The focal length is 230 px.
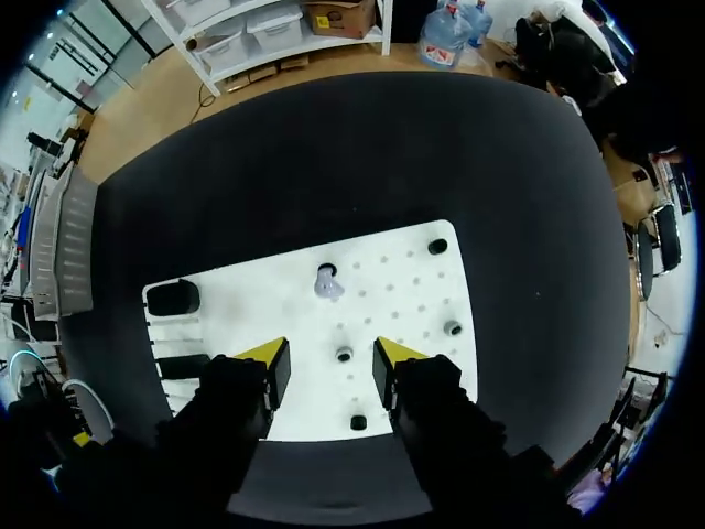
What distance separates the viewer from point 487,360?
0.493ft

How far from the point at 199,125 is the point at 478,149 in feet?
0.989

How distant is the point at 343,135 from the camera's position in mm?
185

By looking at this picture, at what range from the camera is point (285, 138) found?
190mm

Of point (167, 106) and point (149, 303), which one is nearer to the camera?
point (149, 303)

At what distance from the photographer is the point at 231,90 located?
1.096m

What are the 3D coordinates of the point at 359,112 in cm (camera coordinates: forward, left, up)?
(18.7, -1.9, 13.4)

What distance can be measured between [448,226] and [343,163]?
9.8cm

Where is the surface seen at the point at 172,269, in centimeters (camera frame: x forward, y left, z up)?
(18.6, 16.3, -1.2)

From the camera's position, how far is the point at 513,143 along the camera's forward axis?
0.169 m

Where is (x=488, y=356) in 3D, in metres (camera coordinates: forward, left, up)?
(0.151, -0.123, -0.082)

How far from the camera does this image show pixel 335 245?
166 millimetres

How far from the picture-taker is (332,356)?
0.515ft

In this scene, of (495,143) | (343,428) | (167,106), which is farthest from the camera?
(167,106)

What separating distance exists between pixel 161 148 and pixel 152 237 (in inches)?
4.82

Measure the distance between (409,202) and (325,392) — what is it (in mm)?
160

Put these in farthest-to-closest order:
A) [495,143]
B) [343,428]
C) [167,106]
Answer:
1. [167,106]
2. [495,143]
3. [343,428]

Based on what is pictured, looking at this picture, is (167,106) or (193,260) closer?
(193,260)

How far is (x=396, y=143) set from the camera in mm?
180

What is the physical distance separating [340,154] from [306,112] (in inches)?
2.46

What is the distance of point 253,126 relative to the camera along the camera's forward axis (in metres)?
0.196

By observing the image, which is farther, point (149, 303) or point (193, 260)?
point (193, 260)

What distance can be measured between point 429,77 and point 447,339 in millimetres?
263
